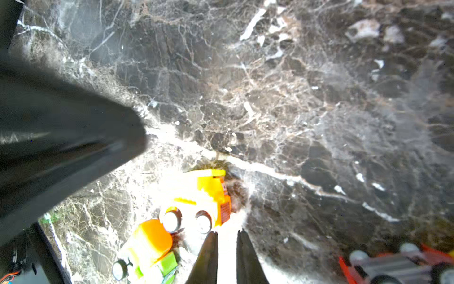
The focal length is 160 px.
Operator: Would nudging the orange-green vehicle at (150,243) a little to the right in the camera's view make the gap between the orange-green vehicle at (150,243) and the gripper smaller or larger?
[A] smaller
[B] larger
Robot: A
Operator: Suppose the red vehicle at (393,268) is pushed on its right side, camera view. Does it slide toward the yellow vehicle at (203,194)?
[A] no
[B] yes
Robot: B
Operator: Suppose the gripper picks items starting from the bottom of the frame and working up. Which of the yellow vehicle at (203,194) or the red vehicle at (393,268) does it pick second?
[A] the red vehicle
[B] the yellow vehicle
Robot: B
Operator: First claim: the red vehicle at (393,268) is not nearer the camera than the orange-green vehicle at (150,243). Second claim: the orange-green vehicle at (150,243) is not nearer the camera than the red vehicle at (393,268). Which is accurate, the second claim or the first claim?
[A] the first claim
[B] the second claim
Robot: B
Operator: To get the orange-green vehicle at (150,243) closer to the gripper, should someone slide it right or left in the camera image?
[A] left
[B] right
Robot: B
Operator: Which way, right or left, would the red vehicle at (393,268) travel in the picture if someone kicked it straight at the yellow vehicle at (203,194)?
[A] left
[B] right
Robot: A
